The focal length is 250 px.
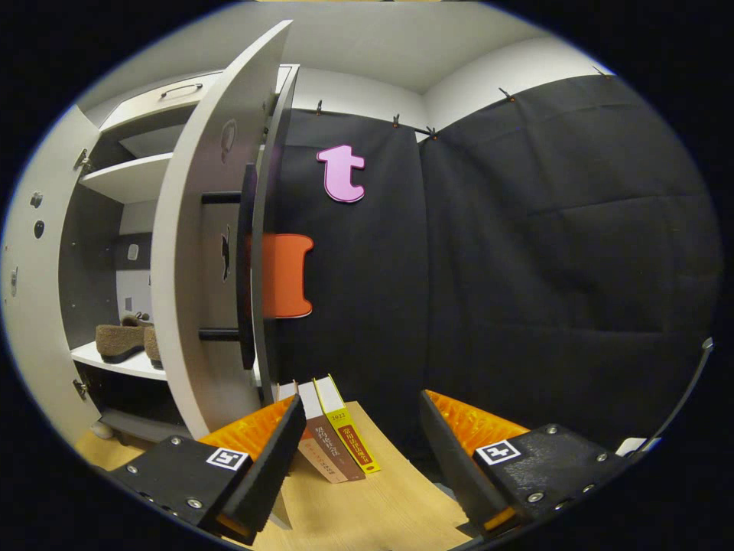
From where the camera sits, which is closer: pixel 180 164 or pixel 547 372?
pixel 180 164

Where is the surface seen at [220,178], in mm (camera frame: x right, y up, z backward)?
(-131, 101, -176)

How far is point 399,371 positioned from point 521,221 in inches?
32.15

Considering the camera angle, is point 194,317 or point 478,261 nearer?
point 194,317

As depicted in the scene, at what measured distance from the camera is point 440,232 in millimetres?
1010

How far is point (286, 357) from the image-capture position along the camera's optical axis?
836 mm

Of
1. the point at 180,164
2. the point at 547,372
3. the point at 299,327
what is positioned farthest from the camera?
the point at 299,327

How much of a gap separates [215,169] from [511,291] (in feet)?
2.877

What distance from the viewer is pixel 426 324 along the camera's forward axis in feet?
3.254

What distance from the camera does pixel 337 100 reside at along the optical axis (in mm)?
959

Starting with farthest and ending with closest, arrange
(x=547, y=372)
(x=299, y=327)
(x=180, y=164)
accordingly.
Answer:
1. (x=299, y=327)
2. (x=547, y=372)
3. (x=180, y=164)

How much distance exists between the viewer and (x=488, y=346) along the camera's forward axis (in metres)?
0.803

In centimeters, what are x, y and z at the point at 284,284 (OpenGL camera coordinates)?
(-29.5, -3.5, -84.0)

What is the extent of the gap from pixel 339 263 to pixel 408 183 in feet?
1.695

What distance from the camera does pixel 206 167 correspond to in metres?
0.133

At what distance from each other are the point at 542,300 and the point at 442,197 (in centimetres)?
64.7

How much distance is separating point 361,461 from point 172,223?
0.652 m

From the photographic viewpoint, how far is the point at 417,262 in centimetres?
99.3

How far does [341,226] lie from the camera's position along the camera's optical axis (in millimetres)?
913

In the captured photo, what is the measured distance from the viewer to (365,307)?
0.923 m

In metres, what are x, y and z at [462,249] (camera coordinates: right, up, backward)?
(0.387, 0.122, -0.926)

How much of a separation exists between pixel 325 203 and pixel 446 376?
96.4 centimetres

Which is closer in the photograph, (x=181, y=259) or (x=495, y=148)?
(x=181, y=259)
